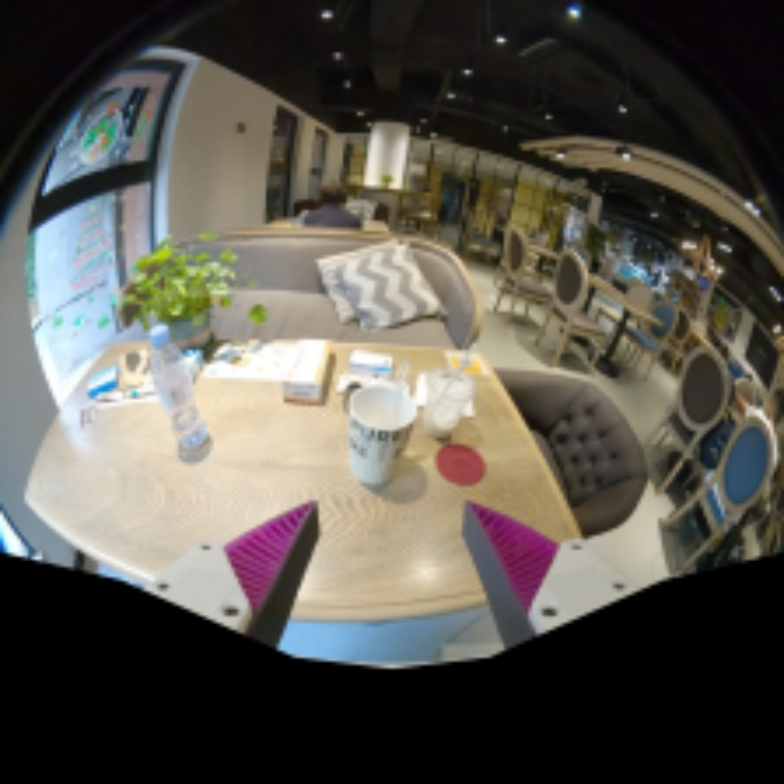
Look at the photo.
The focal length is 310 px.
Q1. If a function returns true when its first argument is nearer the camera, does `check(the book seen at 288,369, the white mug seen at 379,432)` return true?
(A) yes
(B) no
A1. B

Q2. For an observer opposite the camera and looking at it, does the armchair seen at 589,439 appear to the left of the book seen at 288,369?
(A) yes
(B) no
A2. A

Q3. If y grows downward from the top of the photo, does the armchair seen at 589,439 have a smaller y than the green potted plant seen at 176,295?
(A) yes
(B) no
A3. B

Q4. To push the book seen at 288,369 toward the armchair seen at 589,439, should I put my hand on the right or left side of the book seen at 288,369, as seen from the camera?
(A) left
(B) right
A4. A

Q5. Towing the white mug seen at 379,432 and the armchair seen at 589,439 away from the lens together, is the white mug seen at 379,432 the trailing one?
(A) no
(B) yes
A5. B

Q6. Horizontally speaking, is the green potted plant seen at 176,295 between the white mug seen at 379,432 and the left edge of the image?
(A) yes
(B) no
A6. A

